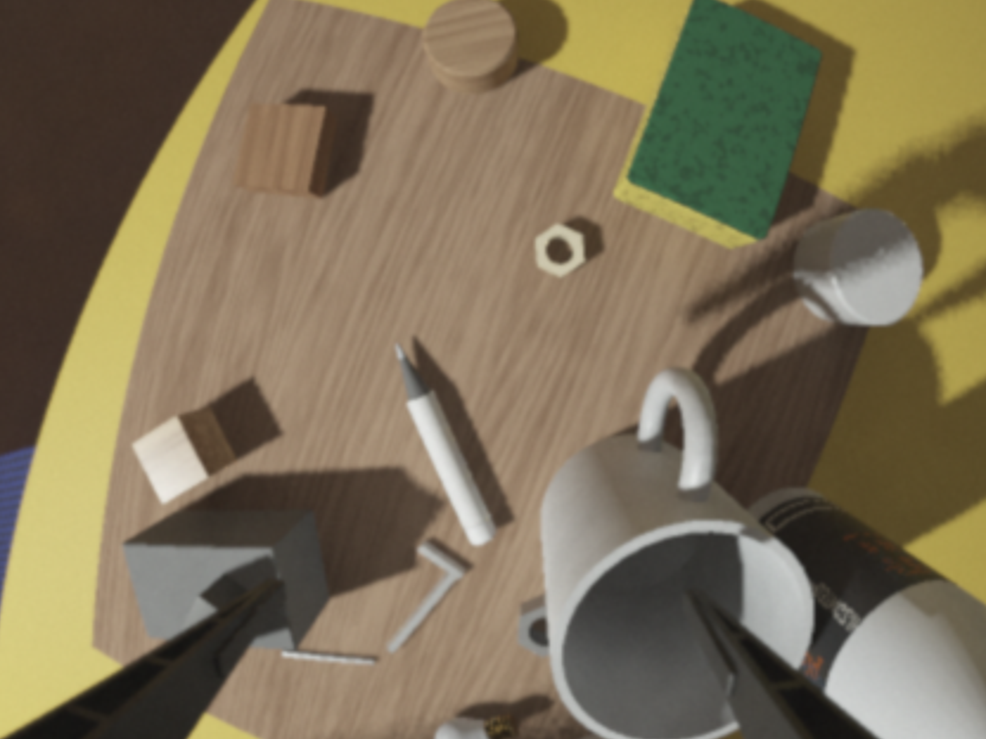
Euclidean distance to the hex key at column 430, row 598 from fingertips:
14.5 cm
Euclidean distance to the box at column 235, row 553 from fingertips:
13.7 cm
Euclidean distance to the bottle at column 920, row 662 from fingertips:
12.5 cm
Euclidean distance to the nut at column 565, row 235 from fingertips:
16.0 cm
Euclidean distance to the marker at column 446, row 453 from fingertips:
12.1 cm
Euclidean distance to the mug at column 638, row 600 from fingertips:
14.7 cm
